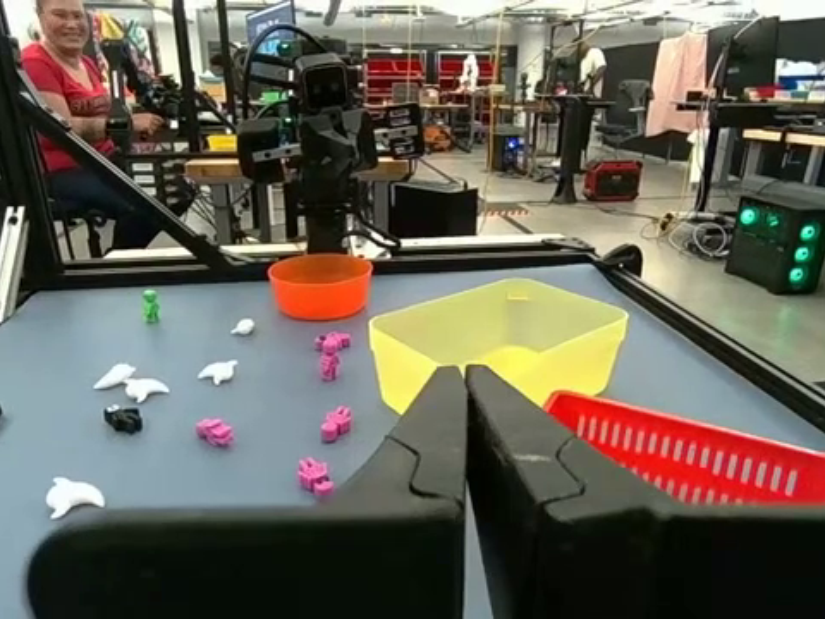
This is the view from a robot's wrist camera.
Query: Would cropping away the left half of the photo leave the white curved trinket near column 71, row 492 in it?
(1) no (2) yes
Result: 1
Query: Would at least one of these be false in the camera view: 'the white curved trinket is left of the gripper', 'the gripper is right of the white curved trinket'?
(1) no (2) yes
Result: 1
